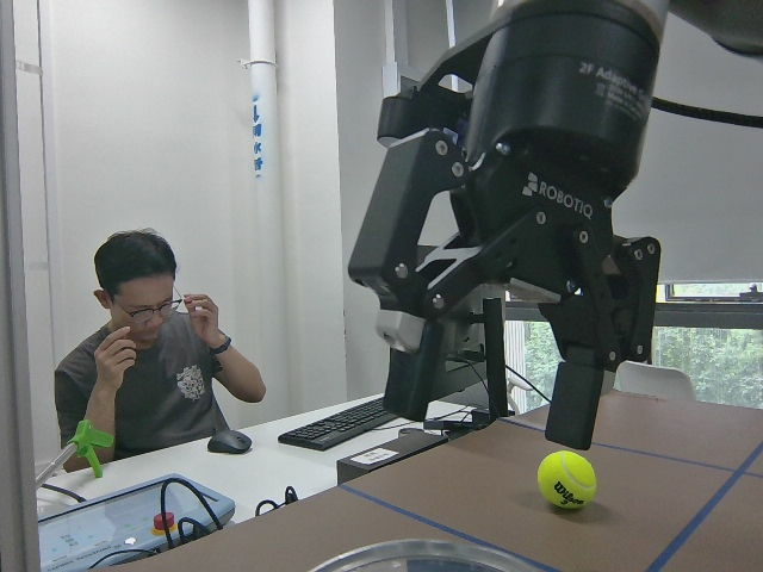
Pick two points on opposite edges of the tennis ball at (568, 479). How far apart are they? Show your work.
True size ~ 6.6 cm
Opposite edges: (538, 479), (595, 479)
Apparent size = 595 - 538 = 57 px
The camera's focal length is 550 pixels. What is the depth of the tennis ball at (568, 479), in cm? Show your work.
Distance from the camera = focal length * true size / apparent size = 550 * 6.6 / 57 = 63.7 cm
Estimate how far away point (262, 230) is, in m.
2.65
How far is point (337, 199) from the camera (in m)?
2.48
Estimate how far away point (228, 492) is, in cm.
101.2
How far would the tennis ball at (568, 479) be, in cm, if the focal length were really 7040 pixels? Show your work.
Distance from the camera = focal length * true size / apparent size = 7040 * 6.6 / 57 = 815.2 cm
